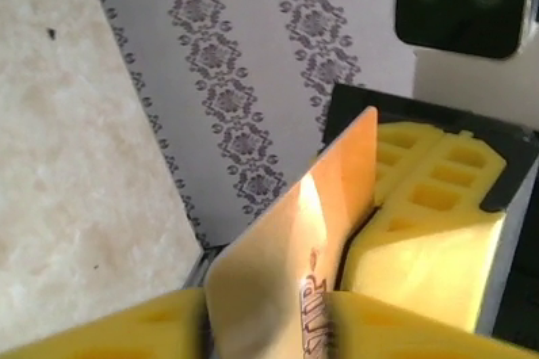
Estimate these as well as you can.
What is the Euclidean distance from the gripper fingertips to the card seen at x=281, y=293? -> about 0.5 centimeters
